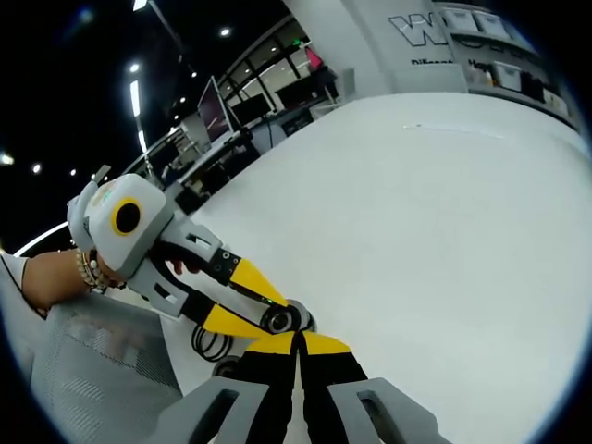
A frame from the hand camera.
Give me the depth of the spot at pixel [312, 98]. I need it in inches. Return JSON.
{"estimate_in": 79.8}
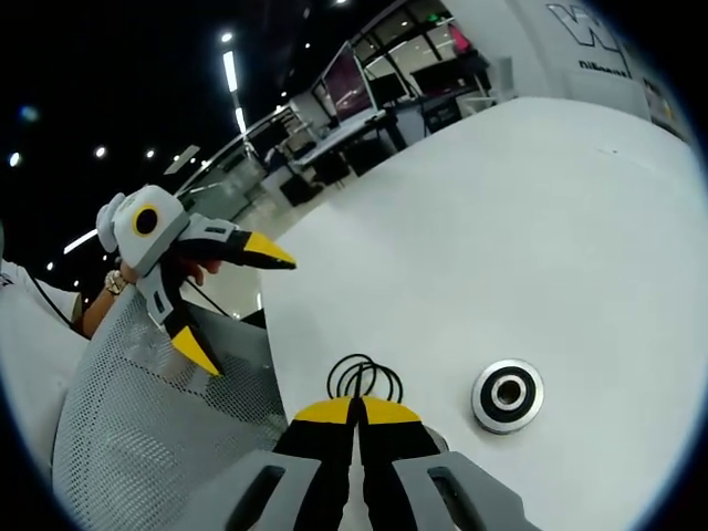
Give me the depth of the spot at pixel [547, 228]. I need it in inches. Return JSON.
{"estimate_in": 6.4}
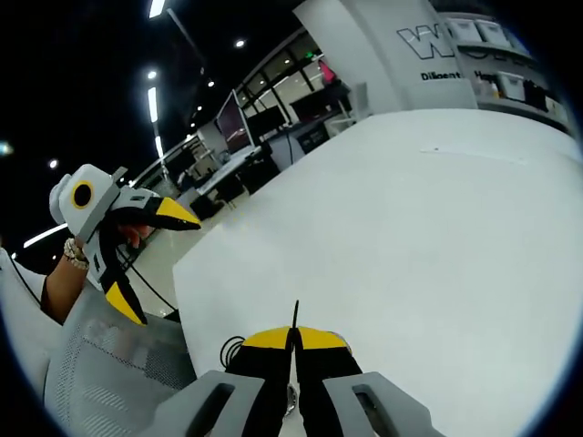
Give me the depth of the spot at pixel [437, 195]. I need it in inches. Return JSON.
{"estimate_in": 8.7}
